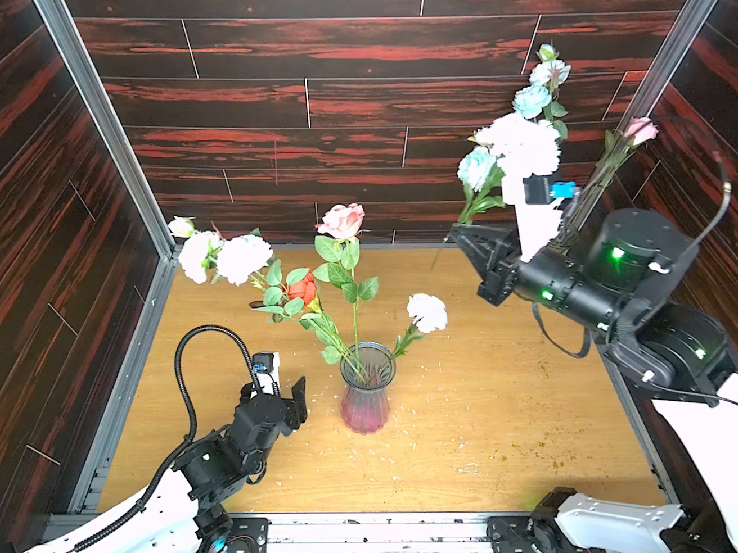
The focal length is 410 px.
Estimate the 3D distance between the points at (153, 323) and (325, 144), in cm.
63.5
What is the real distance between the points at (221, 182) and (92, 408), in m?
0.608
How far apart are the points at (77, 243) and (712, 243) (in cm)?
122.2
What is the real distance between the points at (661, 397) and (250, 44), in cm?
86.7
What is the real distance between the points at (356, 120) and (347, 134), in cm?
3.9
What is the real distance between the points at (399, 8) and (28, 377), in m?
0.944
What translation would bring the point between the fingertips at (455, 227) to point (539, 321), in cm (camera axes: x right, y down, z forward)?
8.4, 11.4, -4.7
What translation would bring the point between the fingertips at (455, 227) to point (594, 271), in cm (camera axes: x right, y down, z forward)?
9.1, 6.1, -13.8
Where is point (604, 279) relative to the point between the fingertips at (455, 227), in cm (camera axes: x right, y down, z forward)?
9.7, 6.8, -14.5
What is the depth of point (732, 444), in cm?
35.9
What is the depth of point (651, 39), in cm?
82.0
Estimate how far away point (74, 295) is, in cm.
84.3
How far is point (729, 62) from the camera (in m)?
0.724
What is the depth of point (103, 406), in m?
0.955
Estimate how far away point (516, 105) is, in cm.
85.0
